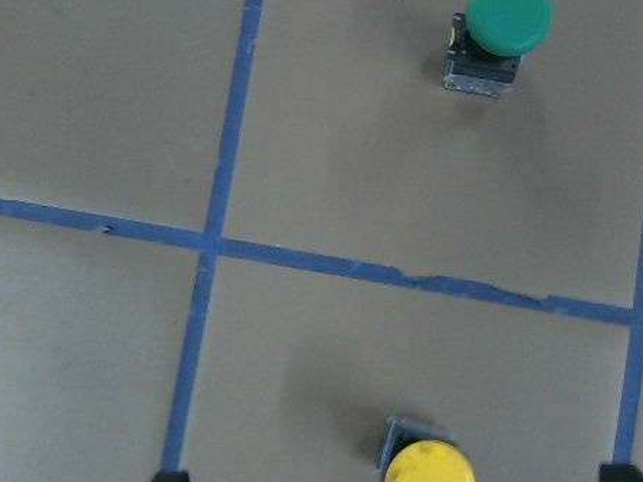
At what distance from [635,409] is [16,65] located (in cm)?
38.8

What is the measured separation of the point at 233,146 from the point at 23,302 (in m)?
0.14

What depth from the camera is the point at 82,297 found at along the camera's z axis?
369 mm

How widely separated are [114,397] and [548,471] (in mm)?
239

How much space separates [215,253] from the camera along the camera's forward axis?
0.37 meters

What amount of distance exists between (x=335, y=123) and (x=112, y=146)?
123 mm

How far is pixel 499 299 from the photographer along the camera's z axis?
0.36 metres

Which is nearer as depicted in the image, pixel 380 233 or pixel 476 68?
pixel 476 68

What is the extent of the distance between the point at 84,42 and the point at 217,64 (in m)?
0.07

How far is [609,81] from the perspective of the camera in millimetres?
364

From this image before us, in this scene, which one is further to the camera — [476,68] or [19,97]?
[19,97]

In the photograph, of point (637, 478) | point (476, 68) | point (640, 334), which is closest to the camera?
point (637, 478)

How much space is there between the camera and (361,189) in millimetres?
367

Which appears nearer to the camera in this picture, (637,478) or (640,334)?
(637,478)

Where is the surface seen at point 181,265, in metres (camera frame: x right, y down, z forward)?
(-0.076, 0.013, 0.368)

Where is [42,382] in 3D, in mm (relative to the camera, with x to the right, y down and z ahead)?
(-152, 77, 367)

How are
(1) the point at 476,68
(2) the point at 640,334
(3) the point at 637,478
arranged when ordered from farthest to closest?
(2) the point at 640,334, (1) the point at 476,68, (3) the point at 637,478

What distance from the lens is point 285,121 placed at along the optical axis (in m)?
0.37

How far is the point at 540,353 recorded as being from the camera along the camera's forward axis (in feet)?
1.18

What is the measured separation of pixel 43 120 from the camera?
37.4cm

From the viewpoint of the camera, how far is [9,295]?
370 mm

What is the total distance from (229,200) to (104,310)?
9.1 cm

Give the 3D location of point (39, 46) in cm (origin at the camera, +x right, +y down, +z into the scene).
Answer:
(-15.6, -10.8, 37.6)
